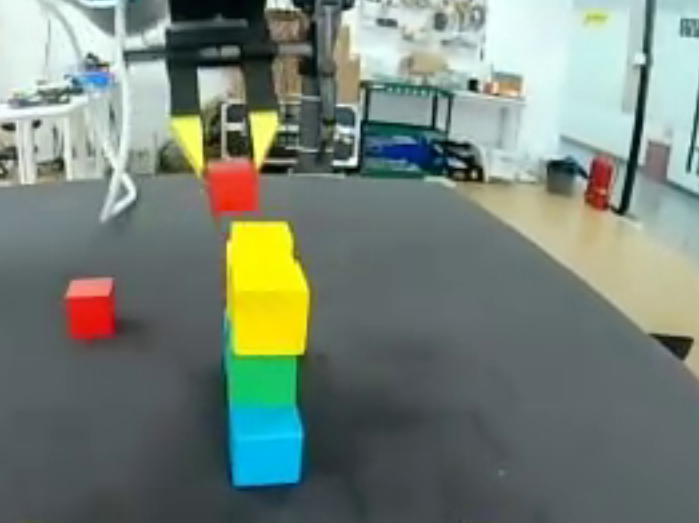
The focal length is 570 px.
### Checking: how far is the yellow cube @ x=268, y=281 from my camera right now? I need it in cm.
22.6 centimeters

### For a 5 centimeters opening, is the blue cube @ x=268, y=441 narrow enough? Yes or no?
yes

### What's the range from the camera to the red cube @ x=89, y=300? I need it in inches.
13.9 inches

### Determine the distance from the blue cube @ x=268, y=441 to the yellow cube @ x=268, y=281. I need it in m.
0.068 meters

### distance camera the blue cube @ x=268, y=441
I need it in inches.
9.3 inches

